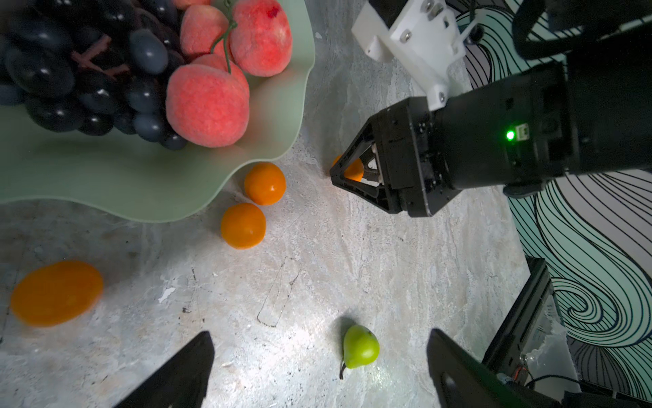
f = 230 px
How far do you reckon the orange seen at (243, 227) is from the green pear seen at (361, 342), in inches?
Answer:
Just about 5.6in.
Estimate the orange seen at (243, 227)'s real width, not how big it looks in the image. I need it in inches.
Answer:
1.2in wide.
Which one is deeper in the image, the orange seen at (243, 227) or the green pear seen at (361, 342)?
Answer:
That would be the green pear.
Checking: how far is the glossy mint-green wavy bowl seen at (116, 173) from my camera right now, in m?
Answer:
0.118m from the camera.
